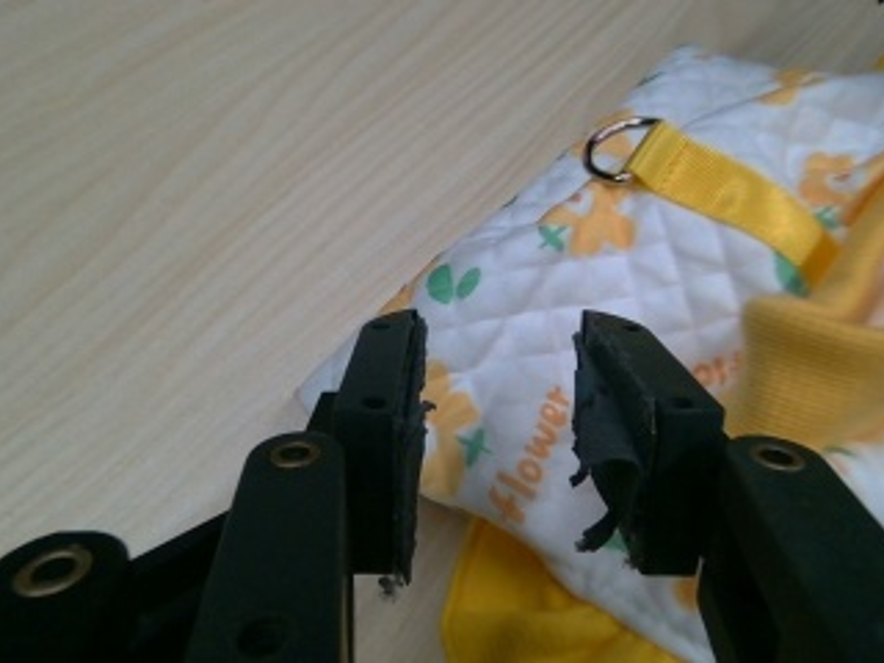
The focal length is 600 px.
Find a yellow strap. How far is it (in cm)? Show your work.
Pixel: (680, 169)
Edge pixels: (641, 143), (833, 257)
Size in pixels = sqrt((833 - 641)**2 + (257 - 143)**2) = 223 px
Real size ~ 5.4 cm
Depth = focal length * real size / size in pixels = 600 * 5.4 / 223 = 14.5 cm
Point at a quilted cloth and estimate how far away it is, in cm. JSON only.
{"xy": [592, 244], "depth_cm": 14.6}
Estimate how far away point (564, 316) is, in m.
0.136
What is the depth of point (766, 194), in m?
0.147
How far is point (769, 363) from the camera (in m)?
0.111
